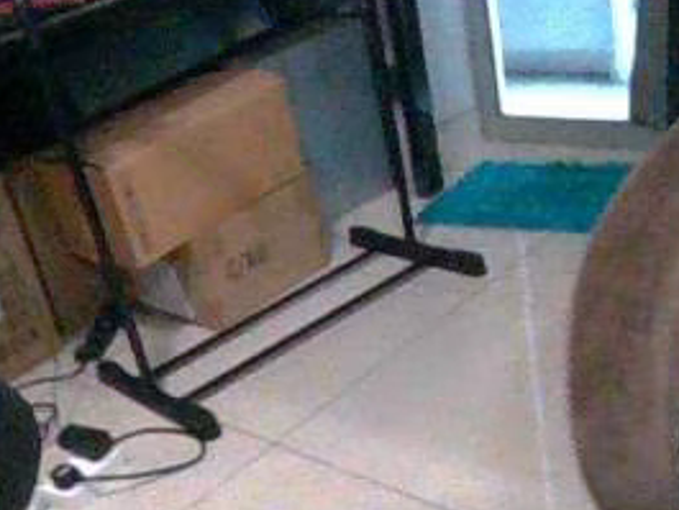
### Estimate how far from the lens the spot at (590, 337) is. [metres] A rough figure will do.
0.74 metres from the camera.

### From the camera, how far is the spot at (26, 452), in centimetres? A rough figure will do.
Looks like 10 centimetres.

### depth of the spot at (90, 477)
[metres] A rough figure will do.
Depth: 1.60 metres.

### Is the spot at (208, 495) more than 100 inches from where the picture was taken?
no

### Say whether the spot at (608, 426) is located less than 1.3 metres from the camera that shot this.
yes

